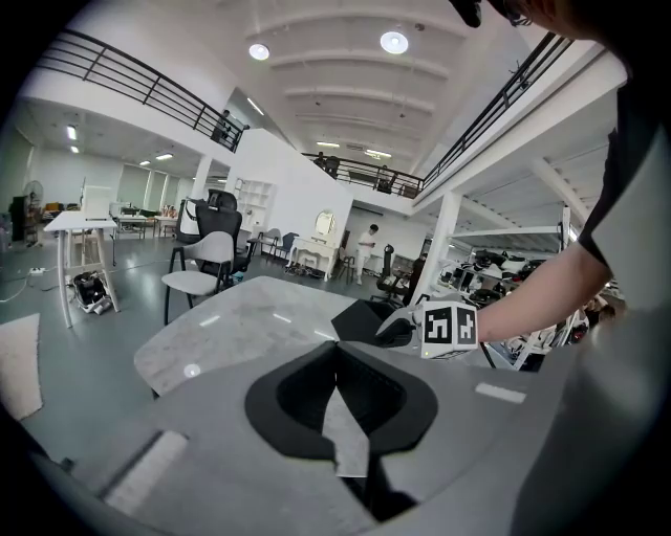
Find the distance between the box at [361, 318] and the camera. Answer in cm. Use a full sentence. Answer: The estimated depth of the box at [361, 318] from the camera is 45cm.
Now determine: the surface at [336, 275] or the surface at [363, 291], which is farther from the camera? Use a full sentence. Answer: Looking at the surface at [336, 275] and the surface at [363, 291], the one further back is the surface at [336, 275].
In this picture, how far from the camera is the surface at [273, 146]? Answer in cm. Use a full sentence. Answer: From the lens, the surface at [273, 146] is about 370cm away.
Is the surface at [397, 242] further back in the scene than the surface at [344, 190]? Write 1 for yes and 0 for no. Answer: 1
